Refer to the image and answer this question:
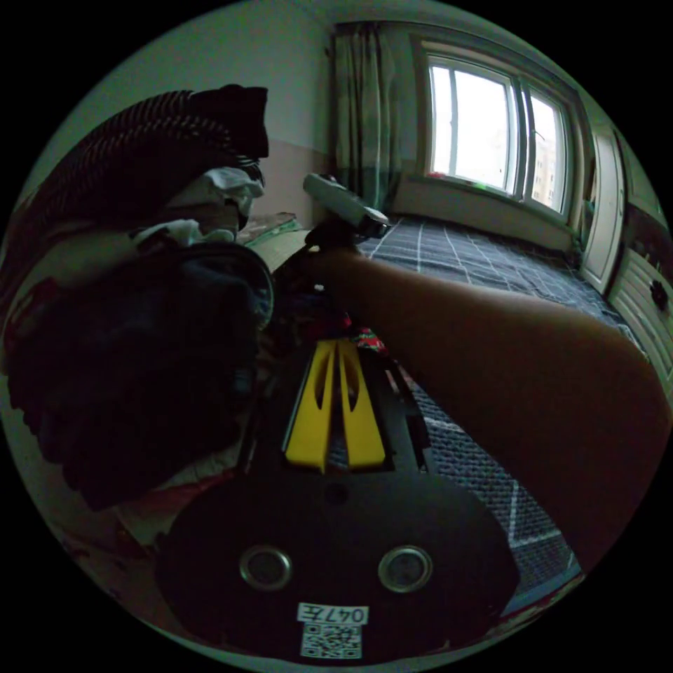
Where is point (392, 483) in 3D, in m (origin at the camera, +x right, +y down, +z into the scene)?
(0.016, 0.041, 0.048)

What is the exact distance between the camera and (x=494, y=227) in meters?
1.271

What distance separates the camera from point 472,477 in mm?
158

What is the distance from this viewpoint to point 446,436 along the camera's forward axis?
20.3cm

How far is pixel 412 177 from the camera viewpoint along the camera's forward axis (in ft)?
4.335

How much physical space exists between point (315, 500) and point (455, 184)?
82.56 inches

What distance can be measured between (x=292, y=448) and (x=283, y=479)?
0.59 inches

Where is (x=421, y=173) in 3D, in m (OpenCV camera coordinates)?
(0.733, -1.495, 1.270)

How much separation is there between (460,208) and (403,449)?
80.70 inches

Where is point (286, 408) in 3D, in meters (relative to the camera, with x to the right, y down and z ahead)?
(-0.022, 0.027, 0.077)

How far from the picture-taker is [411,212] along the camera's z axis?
1515mm

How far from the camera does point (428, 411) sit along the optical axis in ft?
0.763

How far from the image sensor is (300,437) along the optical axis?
67 millimetres

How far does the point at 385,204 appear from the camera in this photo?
1541mm

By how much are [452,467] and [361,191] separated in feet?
6.374

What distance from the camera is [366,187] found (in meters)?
1.403

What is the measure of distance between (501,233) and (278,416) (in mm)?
2191

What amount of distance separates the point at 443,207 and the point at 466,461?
1.967 m
